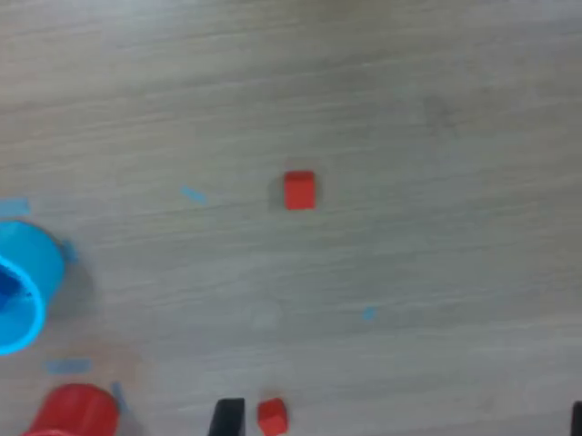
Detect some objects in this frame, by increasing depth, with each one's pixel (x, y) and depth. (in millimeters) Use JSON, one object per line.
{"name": "blue cup", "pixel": [32, 264], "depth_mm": 456}
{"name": "red cube", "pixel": [299, 187], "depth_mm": 463}
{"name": "red cup", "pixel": [75, 409], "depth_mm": 544}
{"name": "red cube", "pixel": [271, 413], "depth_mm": 578}

